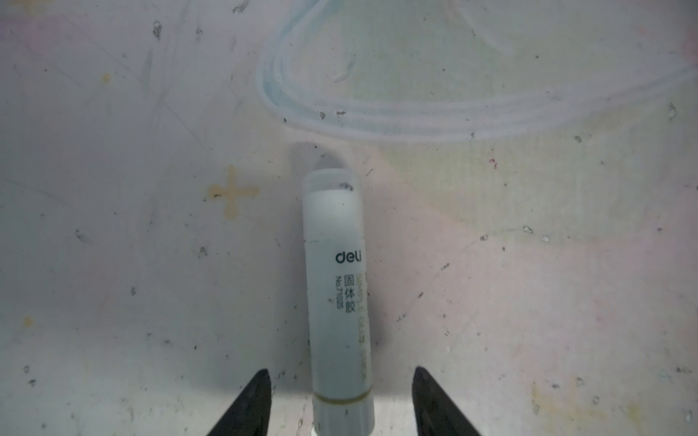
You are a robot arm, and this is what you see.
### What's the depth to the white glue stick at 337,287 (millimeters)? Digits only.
92

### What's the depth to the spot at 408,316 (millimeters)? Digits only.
116

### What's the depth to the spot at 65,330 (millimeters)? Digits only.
118

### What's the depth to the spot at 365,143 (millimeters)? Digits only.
119

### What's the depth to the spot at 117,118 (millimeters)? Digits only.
121

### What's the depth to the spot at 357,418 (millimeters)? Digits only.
92

